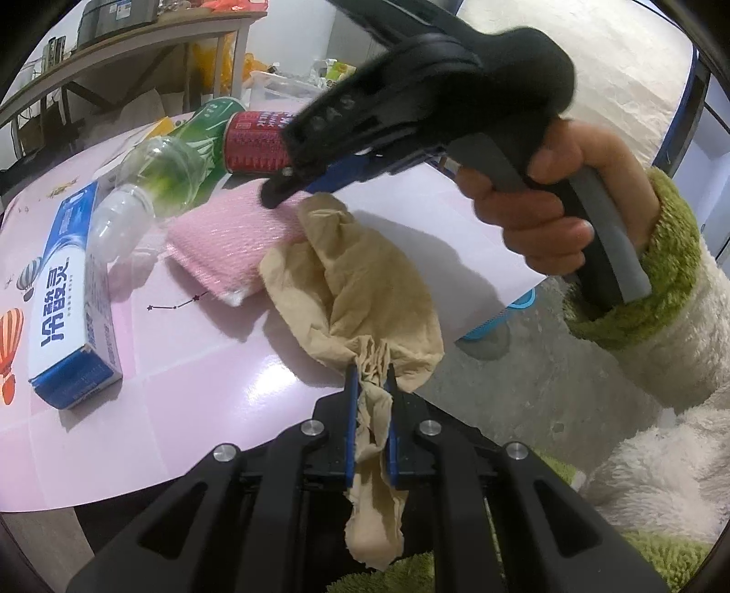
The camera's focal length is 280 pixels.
What's the depth of the crumpled brown paper napkin at (365,283) in this frame? Report lengths in mm. Reply in plain English. Answer: The camera sees the crumpled brown paper napkin at (365,283) at a depth of 130 mm.
What's the depth of point (221,304) in this frame? Report lengths in mm. Reply in plain English. Answer: The camera sees point (221,304) at a depth of 138 mm.
What's the depth of point (262,310) in this frame? Report lengths in mm. Reply in plain English. Answer: The camera sees point (262,310) at a depth of 143 mm.
What's the depth of point (505,94) in this frame? Report lengths in mm. Reply in plain English. Answer: The camera sees point (505,94) at a depth of 68 mm.
What's the depth of the pink table at (205,388) in this frame? Report lengths in mm. Reply in plain English. Answer: The camera sees the pink table at (205,388) at a depth of 110 mm.
What's the depth of point (201,383) in this frame? Report lengths in mm. Reply in plain English. Answer: The camera sees point (201,383) at a depth of 110 mm.
Order point (281,213) and point (340,487) by distance to the camera: which is closest? Reply in plain English. Answer: Of the two, point (281,213) and point (340,487), the one nearest the camera is point (340,487).
I'd like the distance from the camera to point (523,452). Report lengths in mm. Reply in plain English. Answer: The scene depth at point (523,452) is 64 mm.
